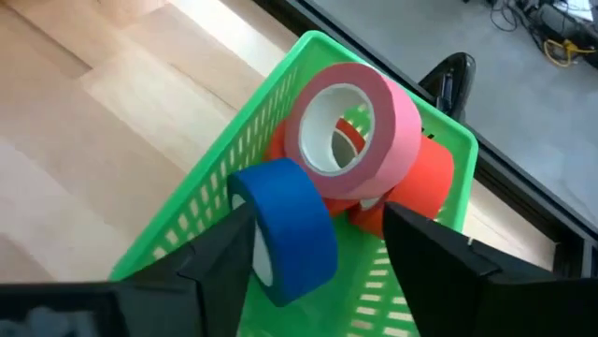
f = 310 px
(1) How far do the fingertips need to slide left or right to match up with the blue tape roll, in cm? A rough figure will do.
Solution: 1 centimeter left
